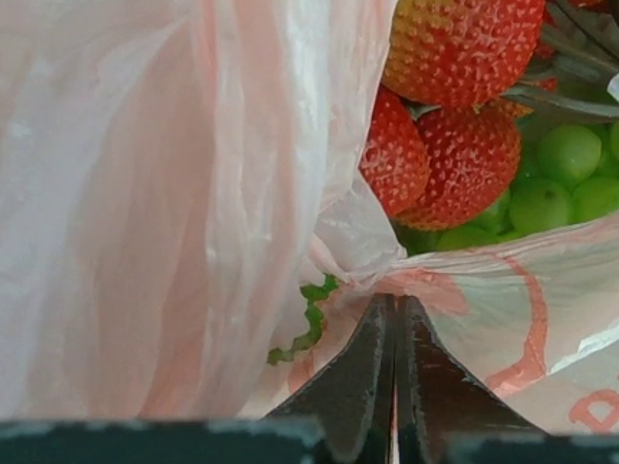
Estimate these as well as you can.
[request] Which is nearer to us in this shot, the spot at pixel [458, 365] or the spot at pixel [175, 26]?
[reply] The spot at pixel [458, 365].
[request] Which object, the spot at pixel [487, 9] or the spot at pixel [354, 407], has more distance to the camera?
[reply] The spot at pixel [487, 9].
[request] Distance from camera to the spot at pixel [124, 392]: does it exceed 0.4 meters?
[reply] No.
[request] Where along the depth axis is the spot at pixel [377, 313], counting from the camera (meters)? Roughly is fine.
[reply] Approx. 0.13 meters.
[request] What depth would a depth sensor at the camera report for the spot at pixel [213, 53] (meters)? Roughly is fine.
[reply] Approx. 0.12 meters.
